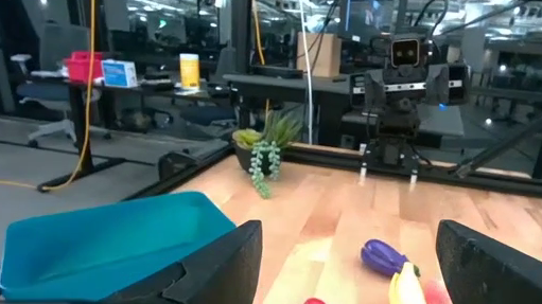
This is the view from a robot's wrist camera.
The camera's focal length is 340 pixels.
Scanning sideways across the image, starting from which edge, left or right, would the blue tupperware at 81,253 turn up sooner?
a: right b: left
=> b
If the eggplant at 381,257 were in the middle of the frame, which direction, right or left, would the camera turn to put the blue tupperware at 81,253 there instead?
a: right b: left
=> b
